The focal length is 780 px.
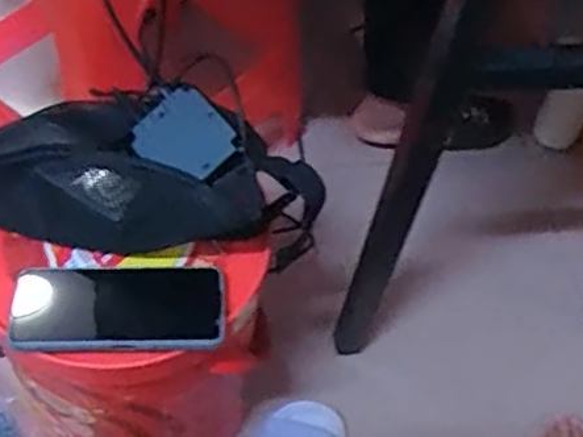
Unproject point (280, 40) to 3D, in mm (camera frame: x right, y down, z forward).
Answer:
(-13, -227, 991)

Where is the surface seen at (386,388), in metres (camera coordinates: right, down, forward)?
(0.123, 0.221, 1.015)

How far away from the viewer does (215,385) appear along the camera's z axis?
0.70m

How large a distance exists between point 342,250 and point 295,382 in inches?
8.23

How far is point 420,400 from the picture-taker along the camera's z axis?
102.2cm

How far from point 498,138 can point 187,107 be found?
0.67 m

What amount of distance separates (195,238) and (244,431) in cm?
36.7

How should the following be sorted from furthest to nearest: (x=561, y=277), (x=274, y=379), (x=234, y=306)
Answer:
(x=561, y=277) → (x=274, y=379) → (x=234, y=306)

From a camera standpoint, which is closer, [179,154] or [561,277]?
[179,154]

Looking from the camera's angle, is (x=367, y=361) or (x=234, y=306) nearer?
(x=234, y=306)

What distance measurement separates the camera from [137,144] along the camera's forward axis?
2.169 feet

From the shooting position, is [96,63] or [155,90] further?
[96,63]

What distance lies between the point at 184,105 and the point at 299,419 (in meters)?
0.42

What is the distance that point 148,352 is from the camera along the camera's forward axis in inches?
23.62

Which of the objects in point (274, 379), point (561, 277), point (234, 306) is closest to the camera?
point (234, 306)

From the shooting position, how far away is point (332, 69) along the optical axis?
41.62 inches

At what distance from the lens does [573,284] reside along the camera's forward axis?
42.45 inches

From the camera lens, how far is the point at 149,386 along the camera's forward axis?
64.9 cm

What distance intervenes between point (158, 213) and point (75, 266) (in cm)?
9.0

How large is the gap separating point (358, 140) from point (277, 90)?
0.563 feet

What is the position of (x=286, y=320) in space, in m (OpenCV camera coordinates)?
(-0.007, 0.129, 0.985)

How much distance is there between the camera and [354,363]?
1013 millimetres

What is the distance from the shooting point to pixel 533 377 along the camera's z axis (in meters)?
1.04
